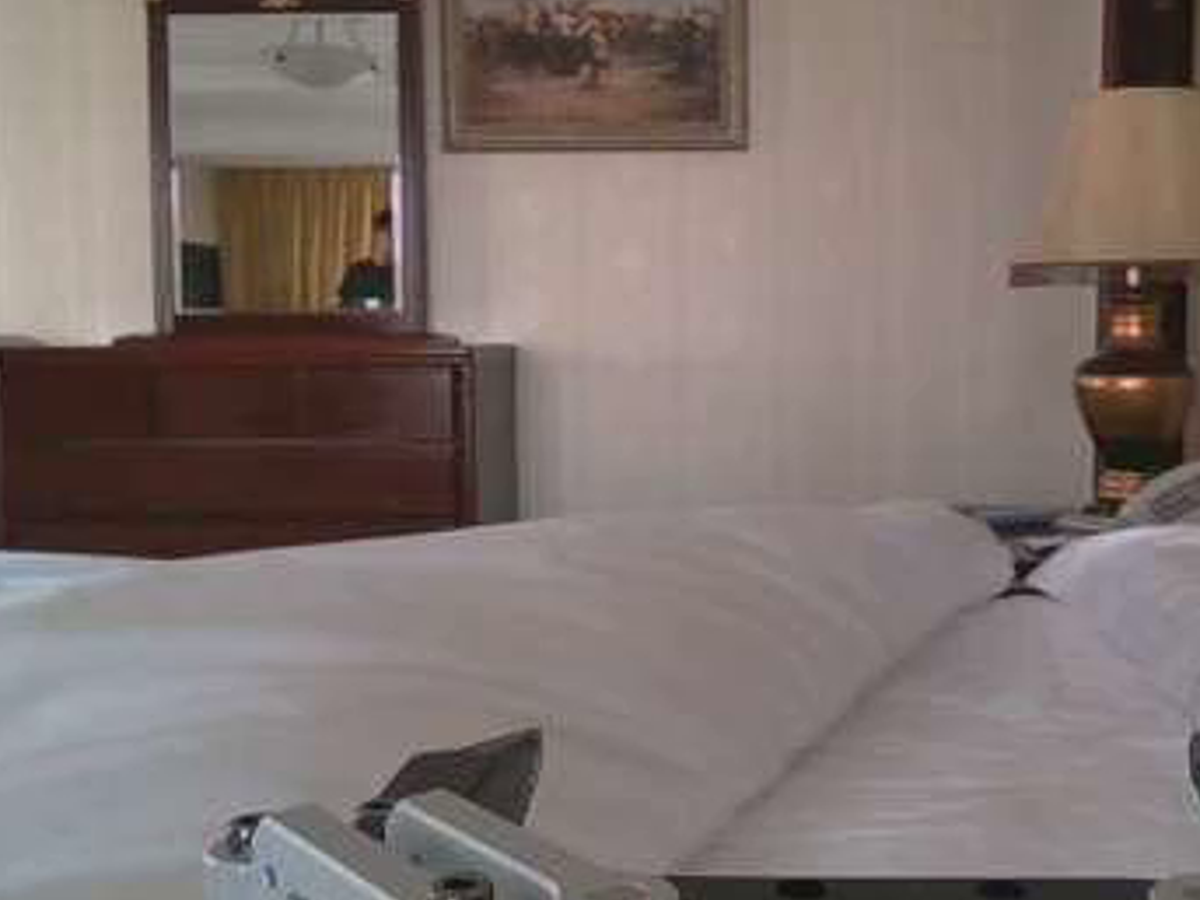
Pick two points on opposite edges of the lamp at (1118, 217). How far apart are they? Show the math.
Actual size ≈ 55.7 cm
Edge pixels: (1078, 104), (1188, 414)
Apparent size = √((1188 - 1078)² + (414 - 104)²) = 329 px
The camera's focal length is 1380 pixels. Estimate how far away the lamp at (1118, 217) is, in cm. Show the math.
Distance from the camera = focal length × actual size / apparent size = 1380 × 55.7 / 329 = 233.6 cm
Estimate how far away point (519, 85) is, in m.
3.561
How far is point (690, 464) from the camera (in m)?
3.652
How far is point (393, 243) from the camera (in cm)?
356.8
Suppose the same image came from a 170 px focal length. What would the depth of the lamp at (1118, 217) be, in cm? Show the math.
Distance from the camera = focal length × actual size / apparent size = 170 × 55.7 / 329 = 28.8 cm
